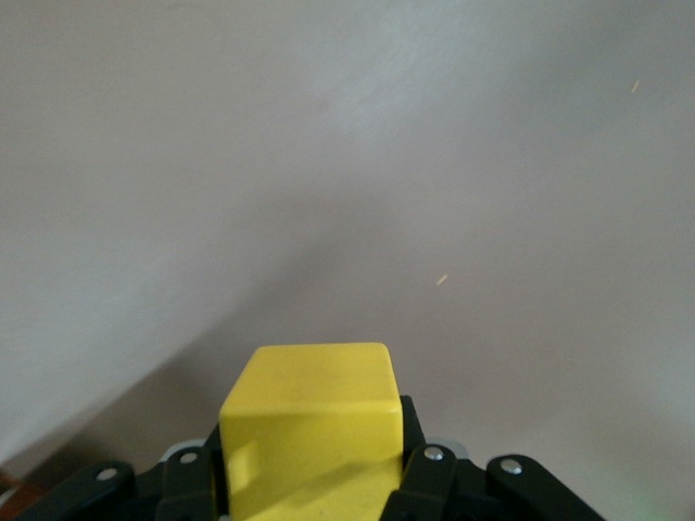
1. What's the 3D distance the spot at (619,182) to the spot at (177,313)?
0.45 metres
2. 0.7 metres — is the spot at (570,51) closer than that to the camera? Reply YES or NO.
YES
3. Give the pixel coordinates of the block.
(313,429)
